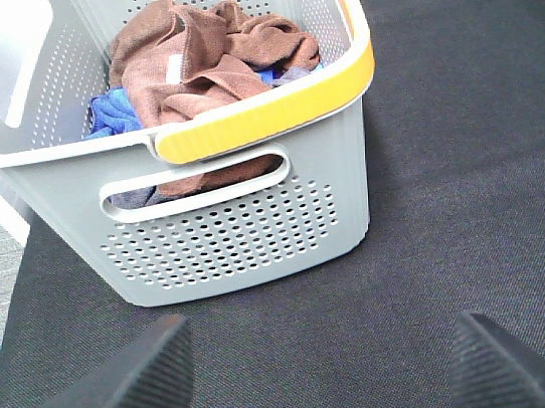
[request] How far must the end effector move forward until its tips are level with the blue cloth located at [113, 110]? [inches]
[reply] About 15.4 in
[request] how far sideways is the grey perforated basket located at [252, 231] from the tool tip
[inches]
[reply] 1.8 in left
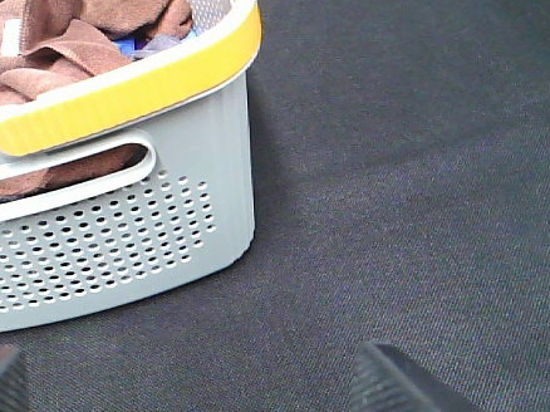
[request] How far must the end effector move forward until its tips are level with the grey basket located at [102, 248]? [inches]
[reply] About 9.5 in
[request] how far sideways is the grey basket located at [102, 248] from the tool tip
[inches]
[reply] 1.9 in left
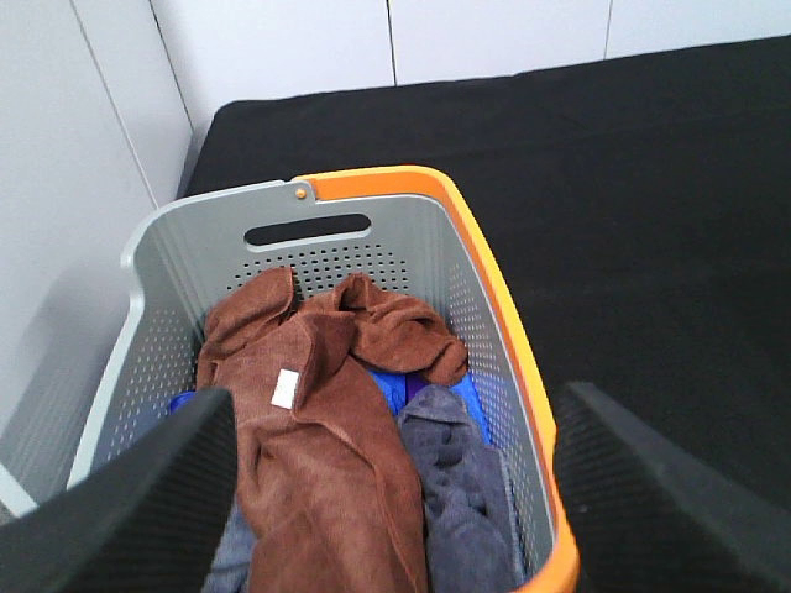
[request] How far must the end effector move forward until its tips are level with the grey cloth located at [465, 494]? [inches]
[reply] About 8.4 in
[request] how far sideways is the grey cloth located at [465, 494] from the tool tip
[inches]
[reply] 1.9 in right
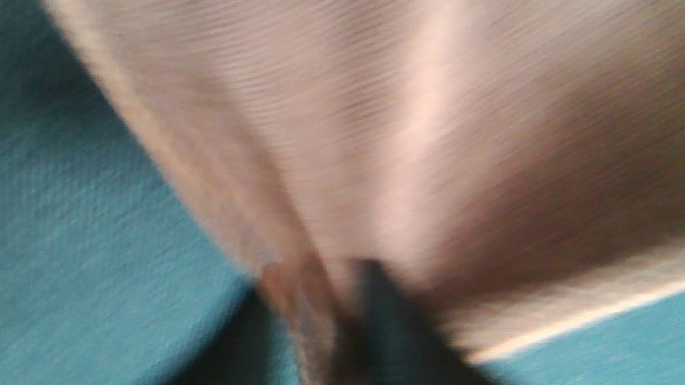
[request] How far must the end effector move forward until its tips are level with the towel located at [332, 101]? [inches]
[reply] About 0.4 in
